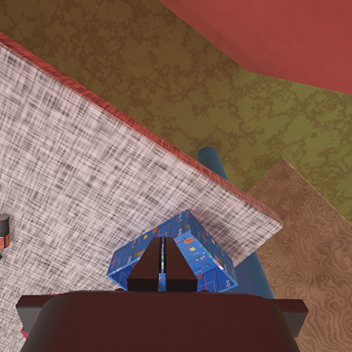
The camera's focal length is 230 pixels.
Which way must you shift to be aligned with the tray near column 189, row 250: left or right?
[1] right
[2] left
1
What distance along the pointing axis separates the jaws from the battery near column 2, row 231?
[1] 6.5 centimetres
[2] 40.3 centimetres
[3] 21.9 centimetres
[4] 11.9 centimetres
4
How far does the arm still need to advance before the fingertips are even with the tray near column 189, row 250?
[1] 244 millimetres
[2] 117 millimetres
2
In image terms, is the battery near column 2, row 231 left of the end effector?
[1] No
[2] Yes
2
